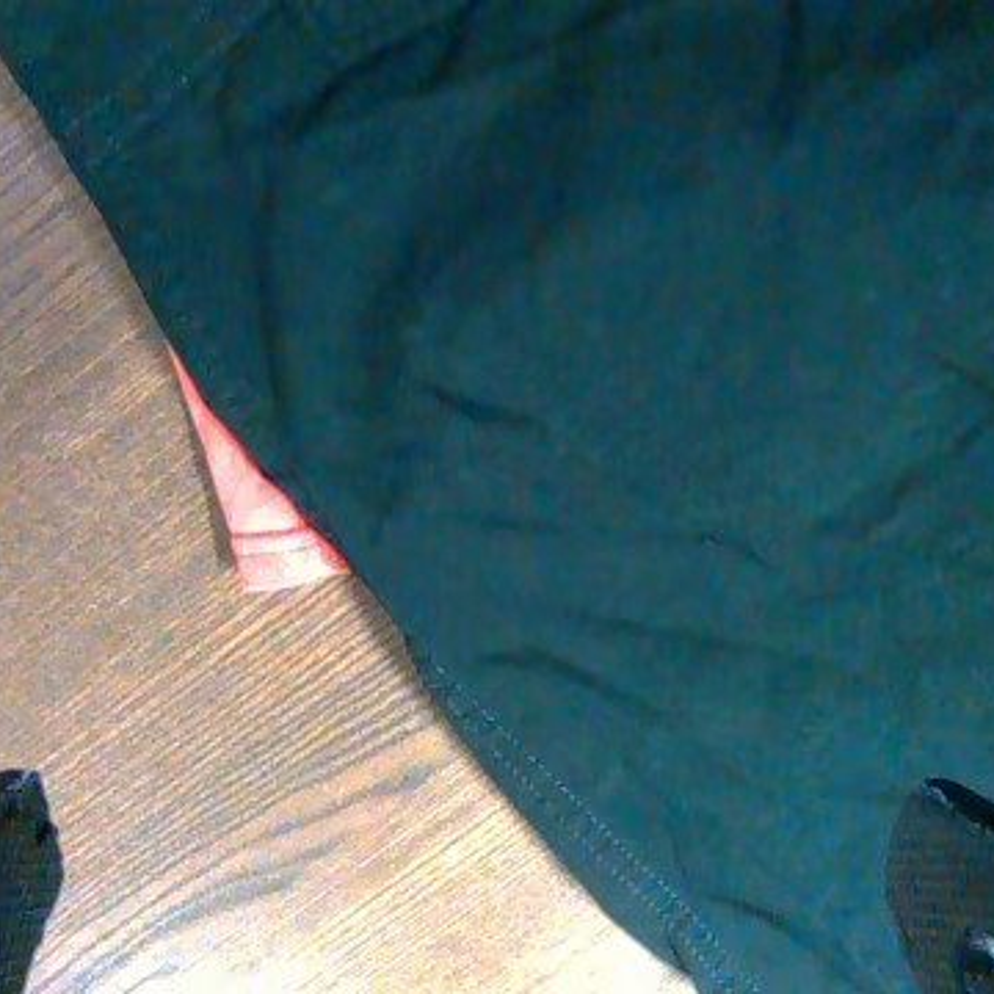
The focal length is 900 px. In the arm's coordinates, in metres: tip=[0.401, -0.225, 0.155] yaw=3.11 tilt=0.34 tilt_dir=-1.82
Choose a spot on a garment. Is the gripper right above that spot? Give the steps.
Garment: at (766, 332)
Going straight down, the gripper lands at: (433, 571)
Error right in the image: about 0.086 m
Error up in the image: about 0.064 m
Image right, in the arm's axes = (cos(yaw), sin(yaw)) = (cos(3.11), sin(3.11)) = (-1.000, 0.032)
Image up, in the arm's axes = (-sin(yaw), cos(yaw)) = (-0.032, -1.000)
Move = error right * image right + error up * image up = 0.086 * (-1.000, 0.032) + 0.064 * (-0.032, -1.000) = (-0.088, -0.061) m
Target = tip + move = (0.401, -0.225) + (-0.088, -0.061) = (0.313, -0.286) m
Distance to move = sqrt((-0.088)^2 + (-0.061)^2) = 0.107 m
Lined up (within 0.02 m)? 0.107 >= 0.02, so no
